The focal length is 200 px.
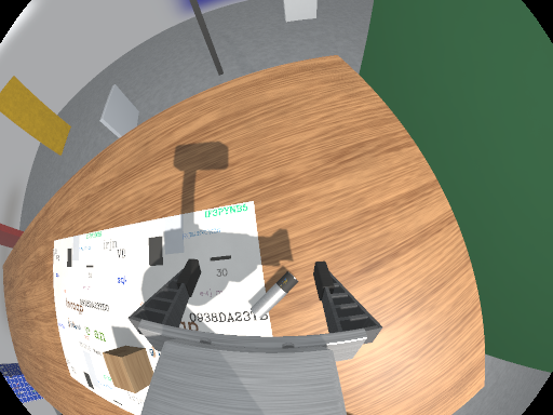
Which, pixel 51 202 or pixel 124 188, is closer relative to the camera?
pixel 124 188

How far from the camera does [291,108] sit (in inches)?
9.55

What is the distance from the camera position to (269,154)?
0.224 m

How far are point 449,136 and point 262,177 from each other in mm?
278

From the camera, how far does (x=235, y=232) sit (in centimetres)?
20.0

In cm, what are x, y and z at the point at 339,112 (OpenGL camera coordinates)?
(8.3, 12.4, -23.4)

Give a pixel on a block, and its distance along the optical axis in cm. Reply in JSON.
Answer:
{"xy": [130, 367], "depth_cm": 12.7}

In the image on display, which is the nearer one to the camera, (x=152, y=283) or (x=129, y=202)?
(x=152, y=283)

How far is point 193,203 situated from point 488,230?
404 millimetres

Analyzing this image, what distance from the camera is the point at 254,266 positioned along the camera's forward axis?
0.188 m

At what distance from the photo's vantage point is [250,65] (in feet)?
4.707

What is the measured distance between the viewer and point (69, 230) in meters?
0.232

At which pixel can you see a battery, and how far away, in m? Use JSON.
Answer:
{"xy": [274, 295], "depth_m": 0.164}

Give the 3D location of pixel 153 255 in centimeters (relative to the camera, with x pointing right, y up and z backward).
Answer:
(-14.5, -5.7, -20.1)

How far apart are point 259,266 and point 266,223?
4.4 centimetres

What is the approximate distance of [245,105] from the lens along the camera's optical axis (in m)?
0.253

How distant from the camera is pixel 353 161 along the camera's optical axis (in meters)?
0.211

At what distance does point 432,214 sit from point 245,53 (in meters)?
2.062
